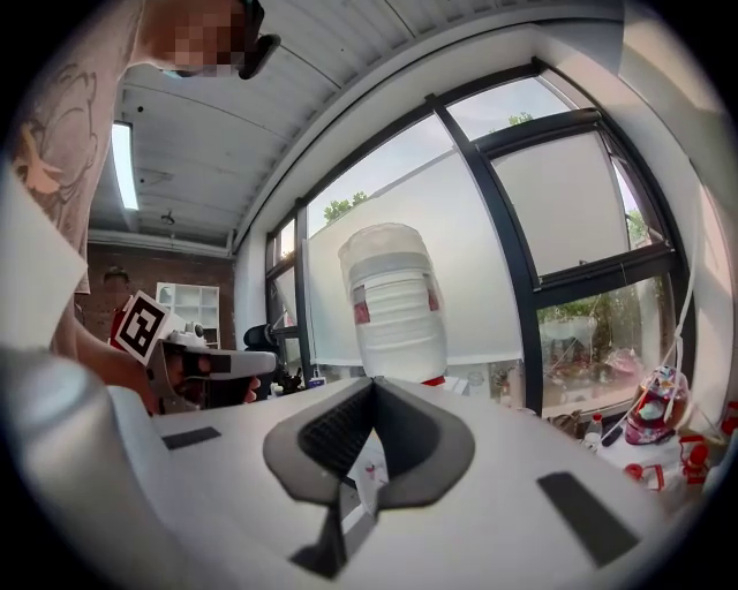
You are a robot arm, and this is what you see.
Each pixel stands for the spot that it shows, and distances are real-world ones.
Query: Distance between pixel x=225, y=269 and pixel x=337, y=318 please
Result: 108.5 inches.
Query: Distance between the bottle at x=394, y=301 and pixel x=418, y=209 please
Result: 33.0 inches.
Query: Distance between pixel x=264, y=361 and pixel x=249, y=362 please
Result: 0.7 inches.
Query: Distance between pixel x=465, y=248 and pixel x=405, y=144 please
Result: 37.7 inches.
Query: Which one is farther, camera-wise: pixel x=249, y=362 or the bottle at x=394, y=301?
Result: The bottle at x=394, y=301.
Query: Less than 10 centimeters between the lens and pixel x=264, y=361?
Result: No.
